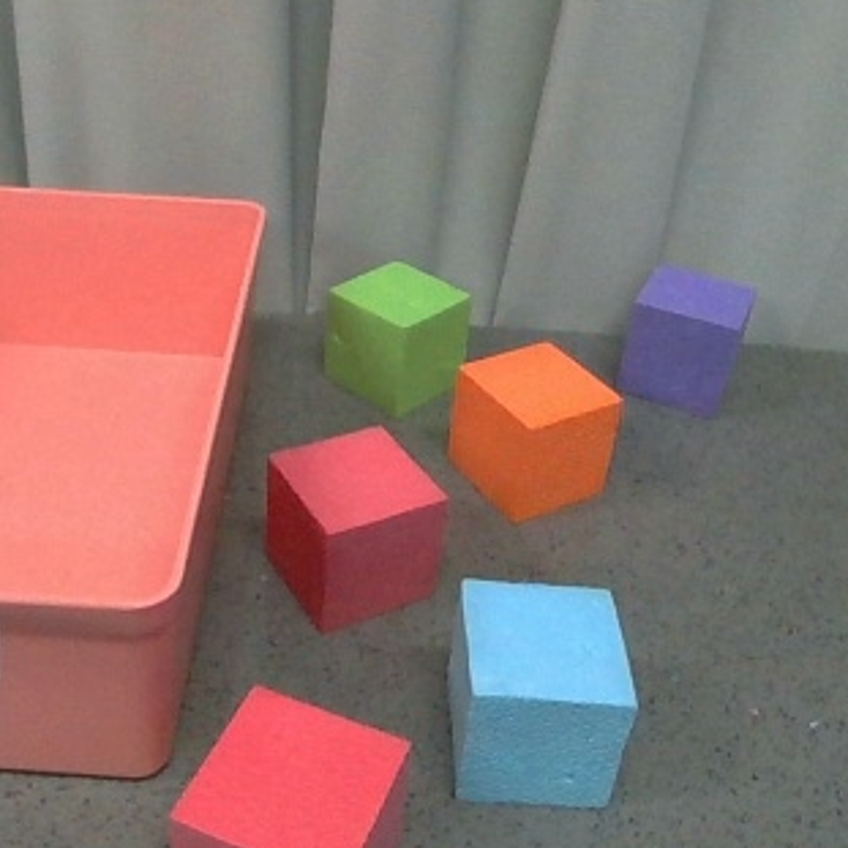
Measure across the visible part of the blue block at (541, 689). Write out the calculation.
Real span ≈ 8.1 cm
Edges: (534, 802), (549, 587)
Span in pixels = √((549 - 534)² + (802 - 587)²) = 216 px
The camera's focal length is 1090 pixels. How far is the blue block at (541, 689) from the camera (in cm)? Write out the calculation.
Distance = focal length · real span / span in pixels = 1090 · 8.1 / 216 = 40.9 cm
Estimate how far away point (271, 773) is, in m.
0.350
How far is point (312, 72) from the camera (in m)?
0.671
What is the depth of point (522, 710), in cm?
38.5
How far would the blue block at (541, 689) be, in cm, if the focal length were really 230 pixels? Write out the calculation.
Distance = focal length · real span / span in pixels = 230 · 8.1 / 216 = 8.6 cm
